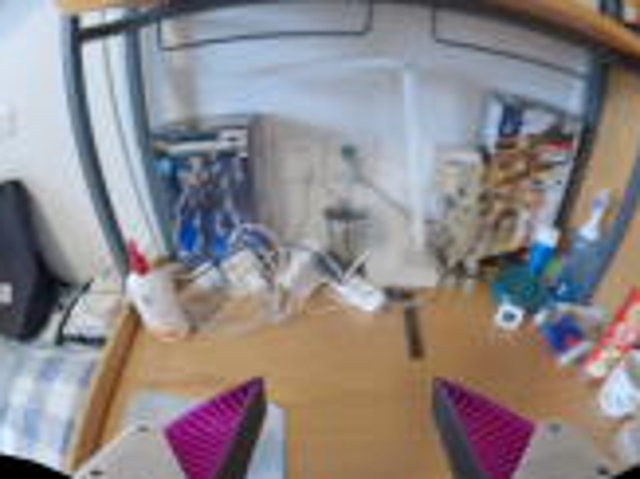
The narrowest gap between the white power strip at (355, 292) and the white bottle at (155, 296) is 263 mm.
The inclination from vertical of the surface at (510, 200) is 2°.
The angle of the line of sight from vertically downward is 54°.
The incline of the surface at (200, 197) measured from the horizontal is 90°.
